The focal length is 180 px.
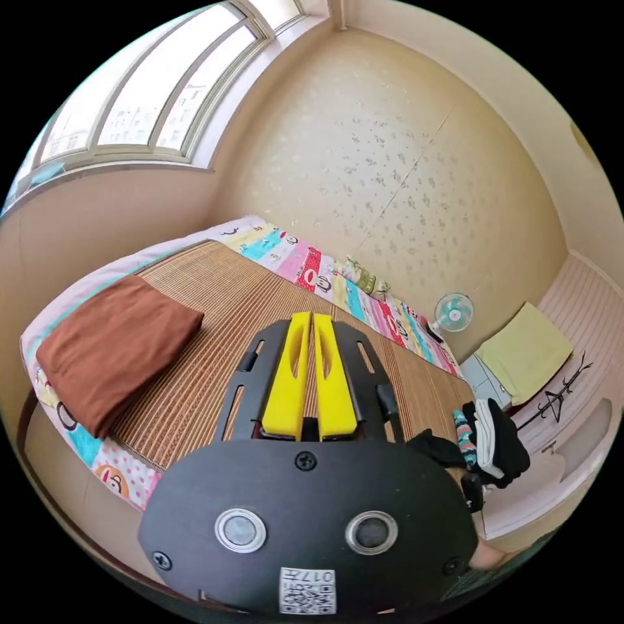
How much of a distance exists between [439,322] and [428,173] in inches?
62.66

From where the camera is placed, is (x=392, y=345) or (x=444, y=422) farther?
(x=392, y=345)

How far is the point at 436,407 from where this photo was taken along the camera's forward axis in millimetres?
855

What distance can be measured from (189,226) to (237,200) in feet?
1.86

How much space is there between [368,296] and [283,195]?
50.59 inches

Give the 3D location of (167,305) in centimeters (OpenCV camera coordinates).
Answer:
(-44.5, -3.9, 44.7)

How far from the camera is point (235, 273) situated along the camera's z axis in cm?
82.1

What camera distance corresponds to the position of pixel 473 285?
1.77m

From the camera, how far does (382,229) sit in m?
1.63

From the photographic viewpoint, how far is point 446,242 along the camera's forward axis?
1.58m

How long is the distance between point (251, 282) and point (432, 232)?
1.84m

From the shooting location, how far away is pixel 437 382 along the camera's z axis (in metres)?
1.08

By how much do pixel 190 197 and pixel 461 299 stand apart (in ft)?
9.25

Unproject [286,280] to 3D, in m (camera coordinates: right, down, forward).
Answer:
(-0.163, -0.221, 1.043)

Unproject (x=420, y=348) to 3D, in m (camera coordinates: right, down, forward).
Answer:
(0.869, 0.243, 1.361)

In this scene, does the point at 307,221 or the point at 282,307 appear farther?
the point at 307,221

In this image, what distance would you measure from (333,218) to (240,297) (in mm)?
1364

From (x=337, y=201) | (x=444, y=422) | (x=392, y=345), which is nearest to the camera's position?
(x=444, y=422)

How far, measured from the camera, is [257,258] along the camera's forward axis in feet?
3.42

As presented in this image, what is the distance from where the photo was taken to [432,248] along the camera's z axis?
1.65 metres

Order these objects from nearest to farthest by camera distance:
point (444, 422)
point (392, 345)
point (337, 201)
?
1. point (444, 422)
2. point (392, 345)
3. point (337, 201)

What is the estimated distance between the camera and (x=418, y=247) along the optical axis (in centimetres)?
166.7
